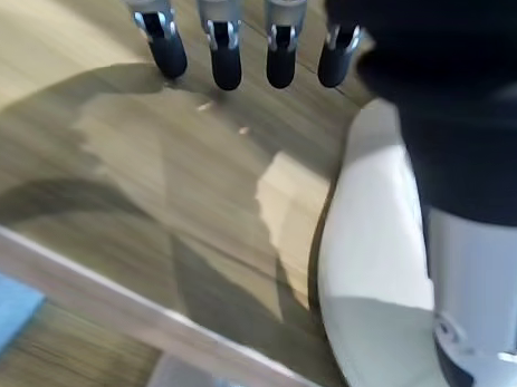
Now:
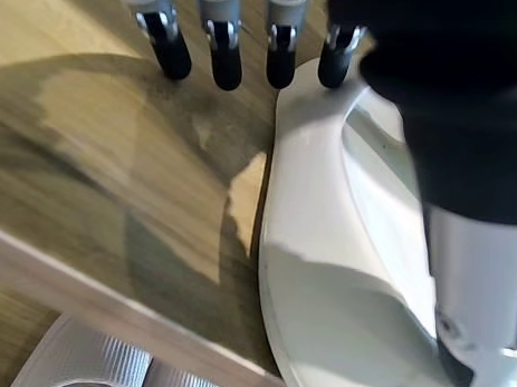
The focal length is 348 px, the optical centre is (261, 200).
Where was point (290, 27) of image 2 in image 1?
on the gripper
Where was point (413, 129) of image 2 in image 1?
on the gripper
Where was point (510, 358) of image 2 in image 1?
on the gripper
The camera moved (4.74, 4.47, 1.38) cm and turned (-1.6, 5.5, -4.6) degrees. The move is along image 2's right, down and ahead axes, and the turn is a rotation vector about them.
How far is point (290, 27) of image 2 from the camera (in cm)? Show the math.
Match in image 1: it moves with the camera, so can't triangulate
Depth ≈ 12.4 cm
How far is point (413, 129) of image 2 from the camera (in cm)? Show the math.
Match in image 1: it moves with the camera, so can't triangulate
Depth ≈ 6.0 cm
